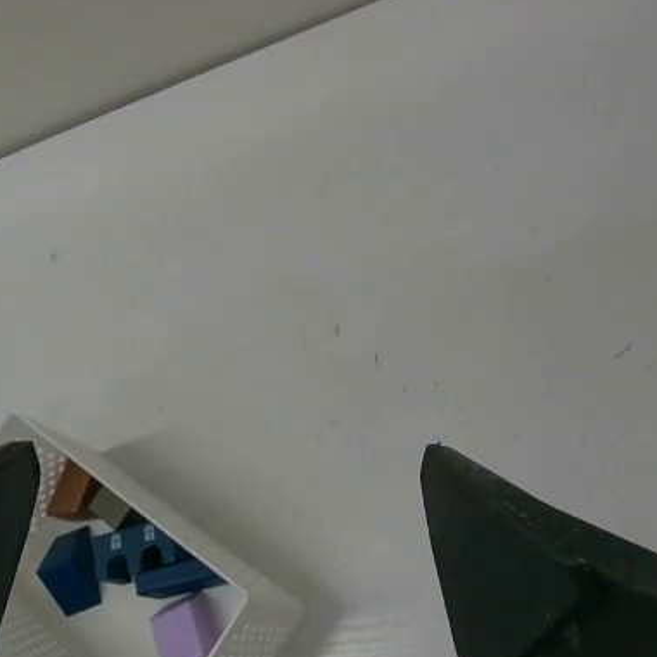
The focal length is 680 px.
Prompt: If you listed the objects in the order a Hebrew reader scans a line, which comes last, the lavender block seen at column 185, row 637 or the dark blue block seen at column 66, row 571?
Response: the dark blue block

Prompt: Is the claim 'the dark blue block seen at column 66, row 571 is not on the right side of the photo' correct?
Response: yes

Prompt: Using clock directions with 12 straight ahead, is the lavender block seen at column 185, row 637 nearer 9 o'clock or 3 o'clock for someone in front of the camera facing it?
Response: 3 o'clock

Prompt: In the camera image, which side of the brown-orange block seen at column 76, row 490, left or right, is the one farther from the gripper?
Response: left

